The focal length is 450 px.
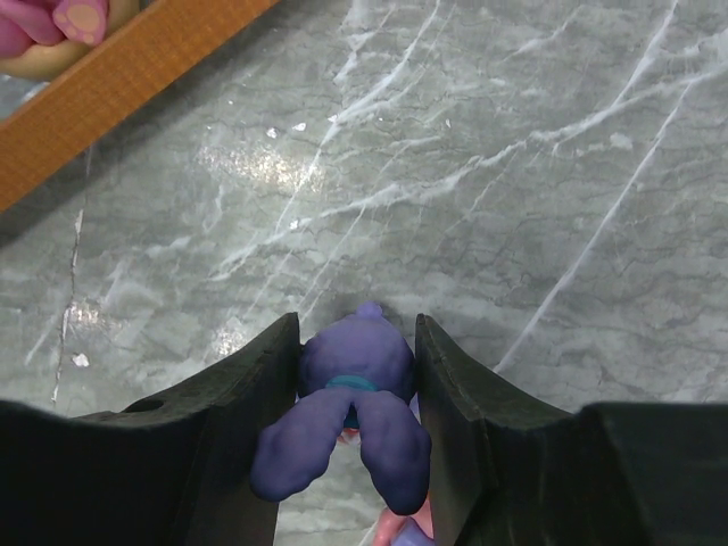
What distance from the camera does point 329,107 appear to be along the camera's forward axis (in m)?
0.17

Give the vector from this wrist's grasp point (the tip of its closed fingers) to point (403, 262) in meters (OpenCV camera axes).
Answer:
(0.017, -0.022, 0.026)

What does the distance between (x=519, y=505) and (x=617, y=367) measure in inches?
5.81

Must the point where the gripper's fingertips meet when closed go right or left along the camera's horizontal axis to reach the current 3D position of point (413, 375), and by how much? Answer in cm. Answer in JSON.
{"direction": "right", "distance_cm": 1.8}

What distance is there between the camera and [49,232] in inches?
6.93

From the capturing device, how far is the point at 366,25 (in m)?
0.17

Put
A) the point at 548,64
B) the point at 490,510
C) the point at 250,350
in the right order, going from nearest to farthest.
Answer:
the point at 490,510
the point at 250,350
the point at 548,64

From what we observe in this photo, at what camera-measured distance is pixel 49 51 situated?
0.14 m

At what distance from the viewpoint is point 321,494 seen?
0.612 ft

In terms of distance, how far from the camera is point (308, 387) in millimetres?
129

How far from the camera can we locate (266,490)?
88mm

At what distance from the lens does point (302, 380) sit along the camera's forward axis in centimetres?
13.4

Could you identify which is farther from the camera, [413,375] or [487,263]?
[487,263]

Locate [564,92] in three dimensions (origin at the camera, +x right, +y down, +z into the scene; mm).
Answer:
(72, -67, 167)

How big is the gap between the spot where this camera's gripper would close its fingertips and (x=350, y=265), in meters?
0.03

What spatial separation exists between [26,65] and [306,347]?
0.13 m

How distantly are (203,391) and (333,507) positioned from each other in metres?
0.13

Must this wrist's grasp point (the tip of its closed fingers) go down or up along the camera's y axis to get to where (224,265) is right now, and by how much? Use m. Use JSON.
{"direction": "up", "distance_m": 0.020}

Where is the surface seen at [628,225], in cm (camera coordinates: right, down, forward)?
(9.9, -1.7, 17.2)

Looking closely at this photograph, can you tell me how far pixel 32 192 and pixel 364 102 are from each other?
0.14 metres

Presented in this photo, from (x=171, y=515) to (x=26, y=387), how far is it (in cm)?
16.7

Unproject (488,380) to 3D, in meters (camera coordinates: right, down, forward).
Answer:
(0.023, 0.022, 0.090)

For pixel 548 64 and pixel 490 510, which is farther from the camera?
pixel 548 64

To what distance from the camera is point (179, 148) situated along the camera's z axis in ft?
0.56

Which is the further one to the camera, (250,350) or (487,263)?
(487,263)

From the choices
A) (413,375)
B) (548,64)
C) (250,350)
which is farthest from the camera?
(548,64)

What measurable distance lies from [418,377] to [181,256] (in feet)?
0.34
